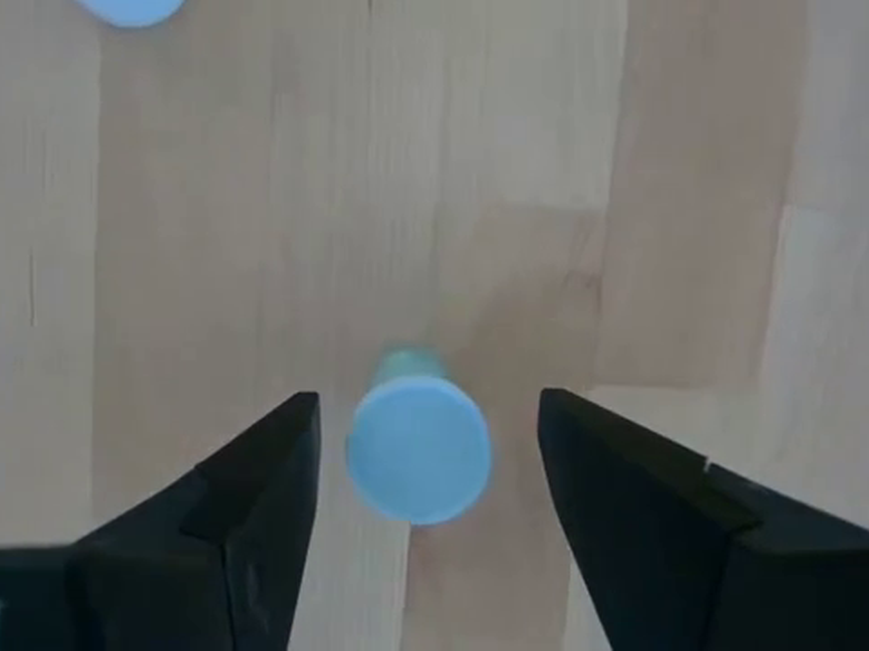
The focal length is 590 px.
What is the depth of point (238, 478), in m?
0.071
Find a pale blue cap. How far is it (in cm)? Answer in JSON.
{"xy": [420, 440], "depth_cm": 10.0}
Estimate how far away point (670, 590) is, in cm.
6.9
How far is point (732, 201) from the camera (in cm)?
15.7
